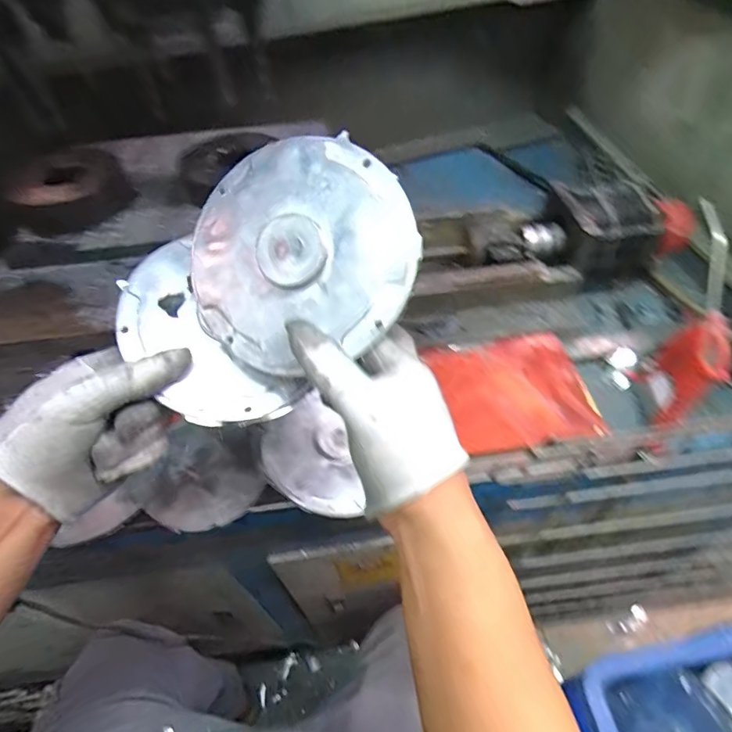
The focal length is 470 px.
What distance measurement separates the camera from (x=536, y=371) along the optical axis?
0.56 m

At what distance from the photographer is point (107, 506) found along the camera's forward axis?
0.43 metres

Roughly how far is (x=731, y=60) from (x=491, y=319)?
1.512 ft

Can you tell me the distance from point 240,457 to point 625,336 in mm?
506

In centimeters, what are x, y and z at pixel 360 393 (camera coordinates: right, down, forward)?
(-0.3, 1.4, 24.3)

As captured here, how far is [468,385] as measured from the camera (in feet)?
1.80

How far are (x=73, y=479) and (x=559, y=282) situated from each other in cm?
56.2

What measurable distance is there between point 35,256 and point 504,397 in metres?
0.51

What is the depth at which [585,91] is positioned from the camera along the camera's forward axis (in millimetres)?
906

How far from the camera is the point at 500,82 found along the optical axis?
1.04 m

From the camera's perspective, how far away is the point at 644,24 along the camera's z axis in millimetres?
767

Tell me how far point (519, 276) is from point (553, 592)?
53.0 centimetres

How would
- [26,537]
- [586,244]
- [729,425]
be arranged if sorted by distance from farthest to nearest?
1. [586,244]
2. [729,425]
3. [26,537]

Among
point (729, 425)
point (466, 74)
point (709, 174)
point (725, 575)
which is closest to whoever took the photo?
point (729, 425)

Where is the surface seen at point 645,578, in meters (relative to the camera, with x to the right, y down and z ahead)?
(0.454, 0.345, 0.758)

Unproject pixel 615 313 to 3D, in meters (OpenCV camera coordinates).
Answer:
(0.360, -0.075, 0.672)

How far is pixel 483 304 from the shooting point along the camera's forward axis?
23.89 inches

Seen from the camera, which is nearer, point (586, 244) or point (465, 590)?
point (465, 590)

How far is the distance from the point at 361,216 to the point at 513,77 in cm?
100.2

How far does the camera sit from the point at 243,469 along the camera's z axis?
18.25 inches

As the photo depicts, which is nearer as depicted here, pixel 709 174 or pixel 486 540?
pixel 486 540

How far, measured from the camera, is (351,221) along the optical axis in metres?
0.27

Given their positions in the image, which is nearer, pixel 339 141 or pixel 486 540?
pixel 486 540
